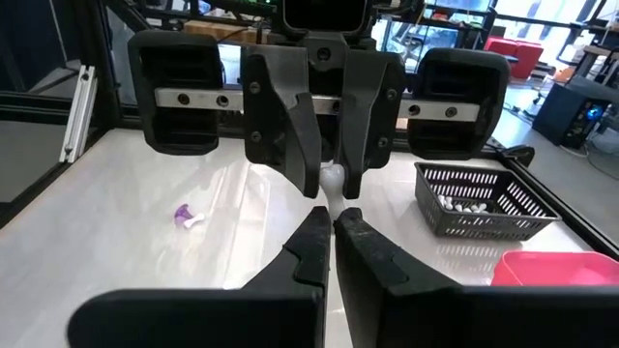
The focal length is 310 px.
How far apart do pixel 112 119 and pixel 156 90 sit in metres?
0.45

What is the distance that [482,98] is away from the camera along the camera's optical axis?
16.6 cm

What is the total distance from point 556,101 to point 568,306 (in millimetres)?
3818

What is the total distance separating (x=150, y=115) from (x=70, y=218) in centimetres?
28.0

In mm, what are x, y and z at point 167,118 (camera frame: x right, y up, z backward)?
(-78, 31, -175)

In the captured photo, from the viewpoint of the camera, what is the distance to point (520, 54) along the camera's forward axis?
4226 mm

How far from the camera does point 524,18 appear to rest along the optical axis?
13.084 feet

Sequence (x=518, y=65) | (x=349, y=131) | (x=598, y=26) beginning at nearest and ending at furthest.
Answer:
(x=349, y=131) → (x=598, y=26) → (x=518, y=65)

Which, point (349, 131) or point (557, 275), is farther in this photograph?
point (557, 275)

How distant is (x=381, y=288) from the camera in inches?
2.44

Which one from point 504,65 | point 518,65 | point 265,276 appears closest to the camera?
point 265,276

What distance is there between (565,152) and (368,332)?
11.849ft

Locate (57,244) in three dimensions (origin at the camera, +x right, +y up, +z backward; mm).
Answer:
(-257, -72, -320)

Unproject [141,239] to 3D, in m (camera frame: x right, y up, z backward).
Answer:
(-0.180, -0.071, -0.340)

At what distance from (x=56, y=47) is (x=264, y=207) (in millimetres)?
3559

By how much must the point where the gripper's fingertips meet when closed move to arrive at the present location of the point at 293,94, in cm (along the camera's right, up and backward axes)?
(-1.6, 5.2, -2.3)

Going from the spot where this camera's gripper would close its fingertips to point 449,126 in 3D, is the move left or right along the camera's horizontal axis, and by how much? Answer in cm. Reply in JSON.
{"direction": "right", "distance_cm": 7.1}

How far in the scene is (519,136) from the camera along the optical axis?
301.2cm

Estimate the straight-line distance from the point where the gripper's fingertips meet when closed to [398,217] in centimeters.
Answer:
33.9

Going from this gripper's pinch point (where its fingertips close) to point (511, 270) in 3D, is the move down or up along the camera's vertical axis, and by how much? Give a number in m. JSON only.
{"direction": "down", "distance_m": 0.076}

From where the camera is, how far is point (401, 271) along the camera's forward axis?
0.07 meters

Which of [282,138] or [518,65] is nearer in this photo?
[282,138]

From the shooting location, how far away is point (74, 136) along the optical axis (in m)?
0.45

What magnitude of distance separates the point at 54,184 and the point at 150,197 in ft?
0.41

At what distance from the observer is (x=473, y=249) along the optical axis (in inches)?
15.39

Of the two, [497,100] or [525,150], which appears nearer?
[497,100]

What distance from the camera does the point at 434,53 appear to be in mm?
155
